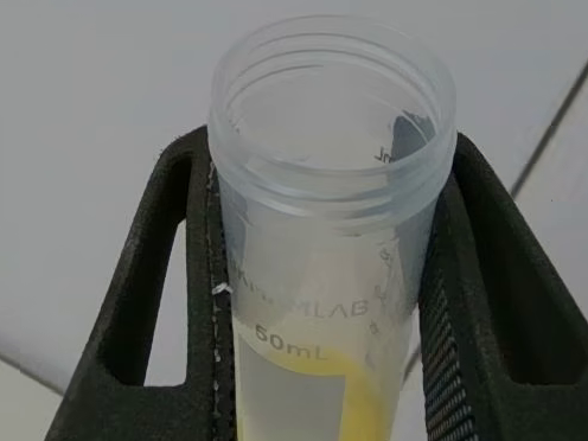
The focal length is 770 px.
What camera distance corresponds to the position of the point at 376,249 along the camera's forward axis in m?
0.106

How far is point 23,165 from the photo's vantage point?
0.405 metres

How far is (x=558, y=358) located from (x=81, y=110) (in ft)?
1.066

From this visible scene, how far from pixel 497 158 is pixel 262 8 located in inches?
4.61

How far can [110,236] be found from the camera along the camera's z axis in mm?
409

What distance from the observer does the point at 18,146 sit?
1.312 ft

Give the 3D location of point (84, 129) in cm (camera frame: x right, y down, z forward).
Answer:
(-10.6, -4.6, 38.2)

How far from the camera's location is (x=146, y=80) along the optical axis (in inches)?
14.12

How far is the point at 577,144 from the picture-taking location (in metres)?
0.313

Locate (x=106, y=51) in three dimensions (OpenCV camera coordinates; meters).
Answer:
(-0.089, -0.080, 0.358)

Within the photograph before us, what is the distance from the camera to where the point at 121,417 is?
7.9 cm

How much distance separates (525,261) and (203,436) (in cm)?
4.8

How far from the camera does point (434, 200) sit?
0.352 ft

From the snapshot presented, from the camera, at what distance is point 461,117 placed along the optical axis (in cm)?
32.2

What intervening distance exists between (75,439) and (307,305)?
4.4 cm

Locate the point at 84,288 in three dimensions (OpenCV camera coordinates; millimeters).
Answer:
(-118, 38, 432)
